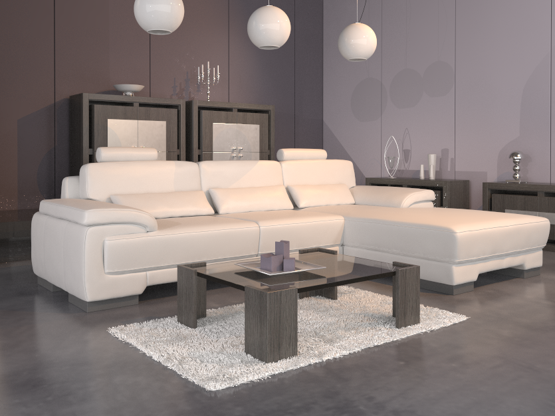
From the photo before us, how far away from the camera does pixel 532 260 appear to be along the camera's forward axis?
3.94 m

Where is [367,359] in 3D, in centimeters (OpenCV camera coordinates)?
(35, 59, 238)

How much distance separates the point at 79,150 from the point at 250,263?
10.5 ft

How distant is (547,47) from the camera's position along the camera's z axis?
5.31m

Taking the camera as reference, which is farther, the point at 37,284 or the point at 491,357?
the point at 37,284

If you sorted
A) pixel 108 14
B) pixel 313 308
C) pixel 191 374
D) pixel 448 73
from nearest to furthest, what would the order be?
pixel 191 374, pixel 313 308, pixel 108 14, pixel 448 73

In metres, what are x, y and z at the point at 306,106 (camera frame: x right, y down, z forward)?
(0.37, -1.30, 7.48)

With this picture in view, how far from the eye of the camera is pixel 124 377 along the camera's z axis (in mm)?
2158

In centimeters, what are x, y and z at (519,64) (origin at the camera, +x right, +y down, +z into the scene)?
(228, -136, 553)

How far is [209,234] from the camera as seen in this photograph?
3.37 metres

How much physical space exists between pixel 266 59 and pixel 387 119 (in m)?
1.62

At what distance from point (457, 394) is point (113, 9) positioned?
16.7ft

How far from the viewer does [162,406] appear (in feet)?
6.31

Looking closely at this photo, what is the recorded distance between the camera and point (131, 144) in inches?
220

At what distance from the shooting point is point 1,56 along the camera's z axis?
517cm

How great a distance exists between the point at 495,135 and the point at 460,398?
427cm

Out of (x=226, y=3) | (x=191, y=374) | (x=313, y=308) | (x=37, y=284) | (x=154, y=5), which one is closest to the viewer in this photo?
(x=191, y=374)

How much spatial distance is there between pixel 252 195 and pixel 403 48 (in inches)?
130

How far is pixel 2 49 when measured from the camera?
517cm

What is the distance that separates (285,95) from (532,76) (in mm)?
2905

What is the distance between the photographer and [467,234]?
3.41 metres

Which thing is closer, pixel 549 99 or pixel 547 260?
pixel 547 260

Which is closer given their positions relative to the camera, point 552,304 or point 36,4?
point 552,304
